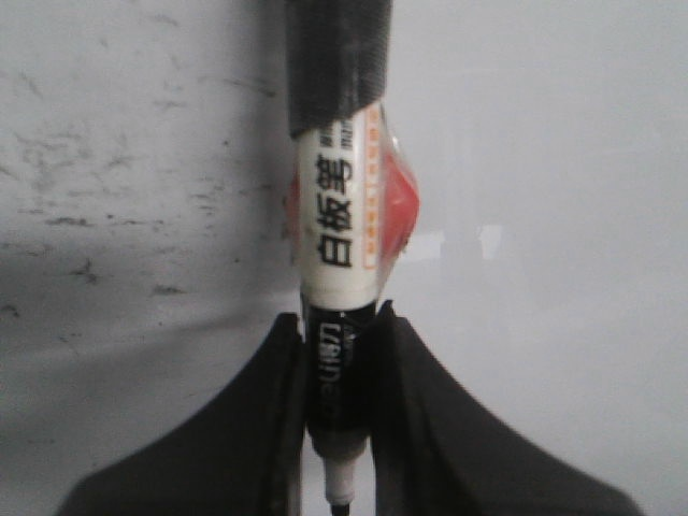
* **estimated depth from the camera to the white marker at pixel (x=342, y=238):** 10 centimetres
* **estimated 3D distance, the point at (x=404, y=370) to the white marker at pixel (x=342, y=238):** 3 centimetres
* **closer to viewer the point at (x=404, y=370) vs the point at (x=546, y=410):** The point at (x=404, y=370)
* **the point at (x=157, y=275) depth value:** 14 centimetres
